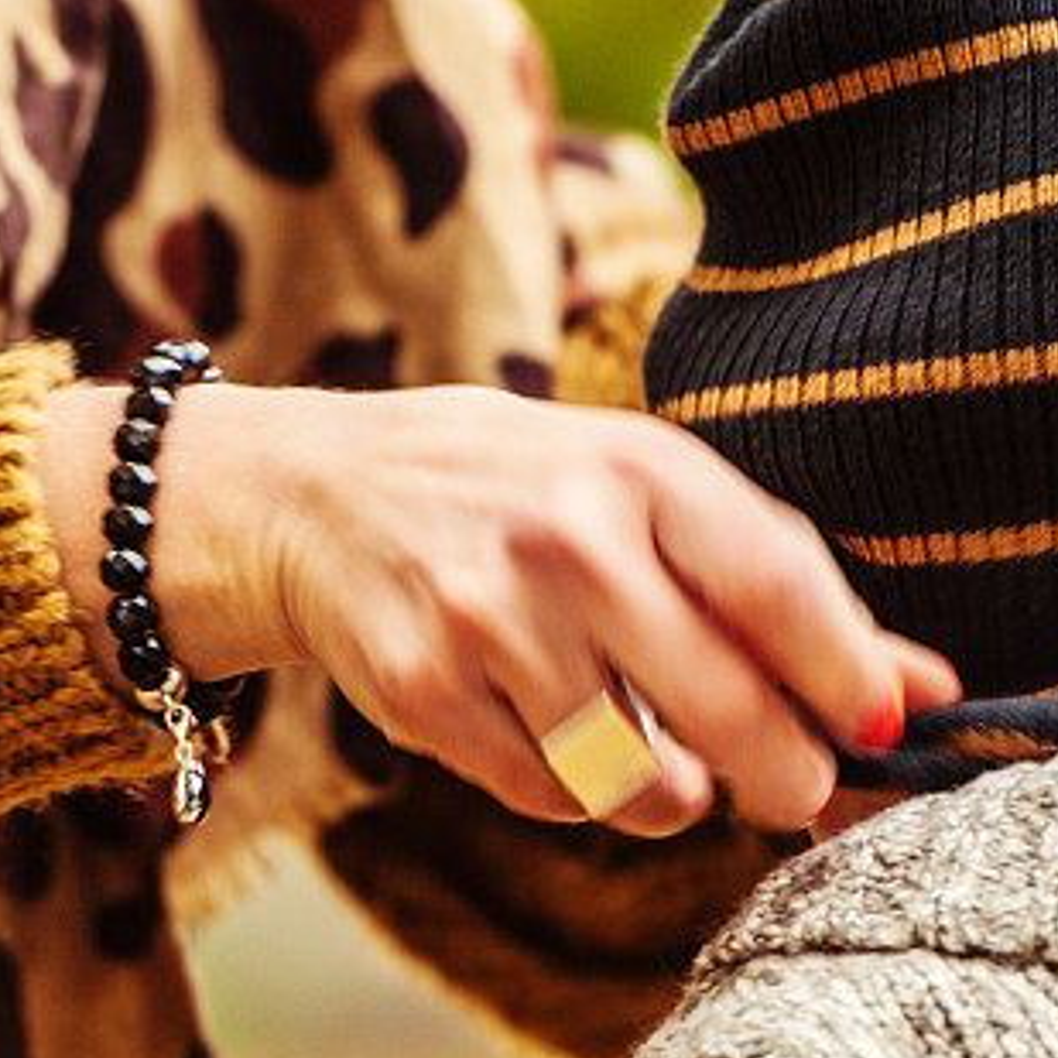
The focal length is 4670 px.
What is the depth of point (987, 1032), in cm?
81.9
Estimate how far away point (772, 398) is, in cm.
87.8
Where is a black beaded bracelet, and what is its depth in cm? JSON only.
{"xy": [135, 583], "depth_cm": 90.3}
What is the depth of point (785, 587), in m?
0.83
